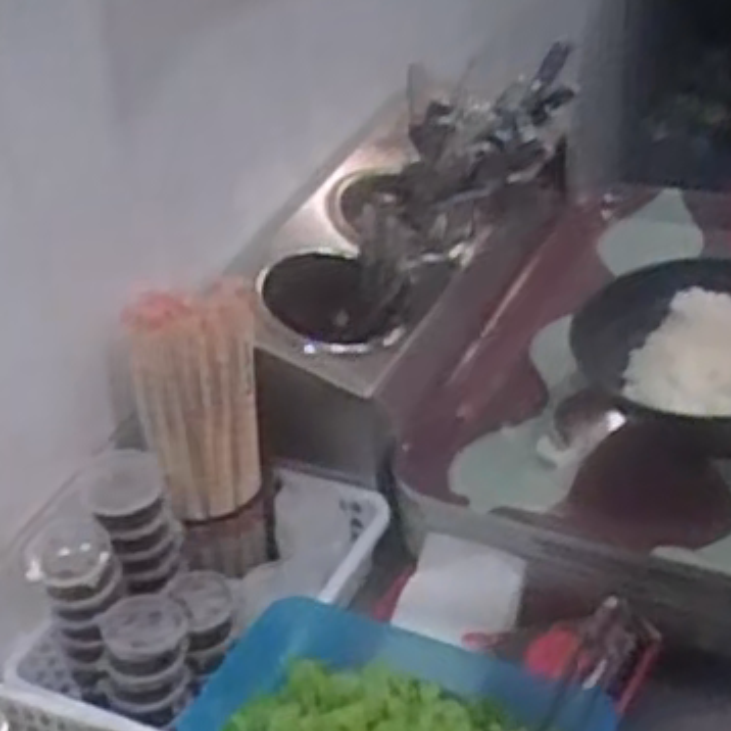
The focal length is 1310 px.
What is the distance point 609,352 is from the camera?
93.2 centimetres

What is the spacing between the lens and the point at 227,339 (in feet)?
2.824

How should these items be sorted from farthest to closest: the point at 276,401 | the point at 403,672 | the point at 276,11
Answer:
the point at 276,11 > the point at 276,401 > the point at 403,672

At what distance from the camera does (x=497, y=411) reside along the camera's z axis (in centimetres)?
105.0

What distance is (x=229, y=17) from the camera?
3.168ft

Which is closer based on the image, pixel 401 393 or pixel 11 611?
pixel 11 611

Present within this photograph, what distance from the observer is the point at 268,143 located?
106.2 centimetres

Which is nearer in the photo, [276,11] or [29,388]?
[29,388]

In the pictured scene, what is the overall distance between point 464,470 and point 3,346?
322 millimetres

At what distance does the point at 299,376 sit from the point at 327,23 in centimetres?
36.2

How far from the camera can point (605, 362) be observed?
931 millimetres

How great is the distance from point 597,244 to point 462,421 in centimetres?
20.4

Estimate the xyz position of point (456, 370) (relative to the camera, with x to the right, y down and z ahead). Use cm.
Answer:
(6.9, 0.5, 101.3)

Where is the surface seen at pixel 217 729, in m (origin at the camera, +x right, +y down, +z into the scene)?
(-0.084, 0.208, 0.729)

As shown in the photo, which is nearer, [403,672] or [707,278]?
[403,672]

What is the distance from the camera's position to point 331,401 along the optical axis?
949 millimetres

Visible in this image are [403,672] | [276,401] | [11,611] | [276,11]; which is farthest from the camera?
[276,11]

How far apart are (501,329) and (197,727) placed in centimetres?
44.4

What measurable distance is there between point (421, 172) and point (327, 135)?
0.717ft

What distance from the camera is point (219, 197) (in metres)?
1.025

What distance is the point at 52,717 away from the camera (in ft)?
2.516

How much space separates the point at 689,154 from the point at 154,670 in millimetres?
1263

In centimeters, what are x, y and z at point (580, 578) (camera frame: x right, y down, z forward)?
(13.6, 13.5, 82.7)
